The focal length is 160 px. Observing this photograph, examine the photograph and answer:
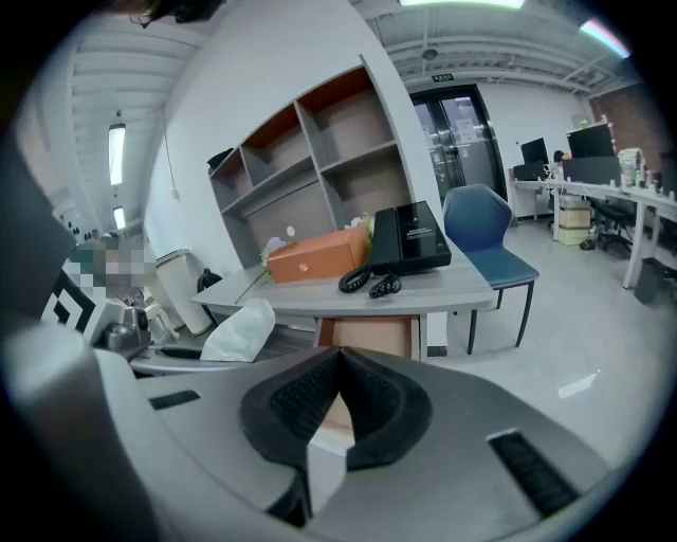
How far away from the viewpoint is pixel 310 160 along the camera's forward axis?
0.492 meters

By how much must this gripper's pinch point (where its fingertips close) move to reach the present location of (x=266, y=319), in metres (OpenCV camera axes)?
(-0.061, -0.003, 0.027)

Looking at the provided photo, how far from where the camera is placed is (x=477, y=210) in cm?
74.4

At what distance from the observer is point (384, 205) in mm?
551

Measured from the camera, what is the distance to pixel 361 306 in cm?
21.3

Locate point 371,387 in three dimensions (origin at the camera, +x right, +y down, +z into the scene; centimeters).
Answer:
(1.5, 5.9, 6.4)

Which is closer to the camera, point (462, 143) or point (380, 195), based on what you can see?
point (380, 195)

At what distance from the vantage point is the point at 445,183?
7.828ft

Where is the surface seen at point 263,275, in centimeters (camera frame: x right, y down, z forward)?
(-27.8, 3.9, 54.5)

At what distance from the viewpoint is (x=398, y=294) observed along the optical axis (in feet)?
0.690

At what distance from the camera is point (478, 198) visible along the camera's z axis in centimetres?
73.2

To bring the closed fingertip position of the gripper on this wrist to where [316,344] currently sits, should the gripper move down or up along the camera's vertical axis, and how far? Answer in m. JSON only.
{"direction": "down", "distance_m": 0.104}

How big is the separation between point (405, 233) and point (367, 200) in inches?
14.04

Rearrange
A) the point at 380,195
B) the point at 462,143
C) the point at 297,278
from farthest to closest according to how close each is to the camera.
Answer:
the point at 462,143, the point at 380,195, the point at 297,278

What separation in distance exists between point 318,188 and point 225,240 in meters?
0.811

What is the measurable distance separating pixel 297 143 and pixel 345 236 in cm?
55.2

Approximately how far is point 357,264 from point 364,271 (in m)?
0.036

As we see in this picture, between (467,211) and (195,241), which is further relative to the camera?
(195,241)

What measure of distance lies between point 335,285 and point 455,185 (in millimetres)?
3293

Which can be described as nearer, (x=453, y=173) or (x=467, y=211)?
(x=467, y=211)

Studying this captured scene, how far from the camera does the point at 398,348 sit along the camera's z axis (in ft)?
0.900

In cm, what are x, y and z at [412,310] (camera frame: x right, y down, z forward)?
(8.8, 5.6, 18.0)

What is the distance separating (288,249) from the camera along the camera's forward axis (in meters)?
0.433

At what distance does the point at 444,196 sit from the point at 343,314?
10.694 feet

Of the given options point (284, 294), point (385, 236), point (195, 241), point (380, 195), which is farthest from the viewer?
point (195, 241)

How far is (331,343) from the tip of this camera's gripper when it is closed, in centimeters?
26.0

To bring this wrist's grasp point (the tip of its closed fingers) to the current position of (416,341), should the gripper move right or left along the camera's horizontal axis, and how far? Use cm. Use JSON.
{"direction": "right", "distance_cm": 12.7}
